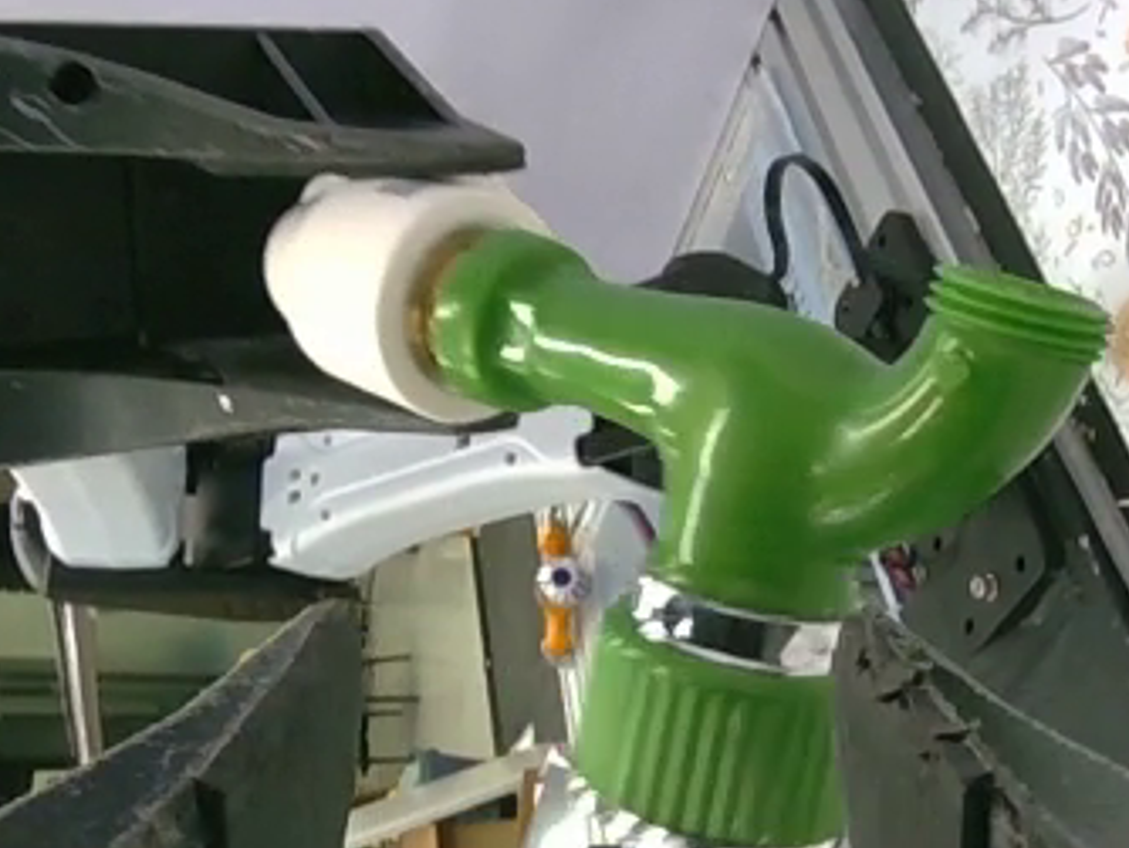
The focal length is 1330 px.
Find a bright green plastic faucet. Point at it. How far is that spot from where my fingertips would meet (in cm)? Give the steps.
Where the fingertips would meet: pixel (594, 634), depth ≈ 14.9 cm
Bright green plastic faucet: pixel (809, 454), depth ≈ 15.4 cm
Ahead = object depth - fingertip depth = 15.4 - 14.9 = 0.5 cm
Right of the fingertips ≈ 2.5 cm
Down from the fingertips ≈ -2.0 cm
Straight-line distance = √(ahead² + right² + down²) = √(0.5² + 2.5² + (-2.0)²) = 3.2 cm
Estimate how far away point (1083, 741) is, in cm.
45.1
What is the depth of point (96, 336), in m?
0.27
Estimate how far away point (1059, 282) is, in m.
0.48
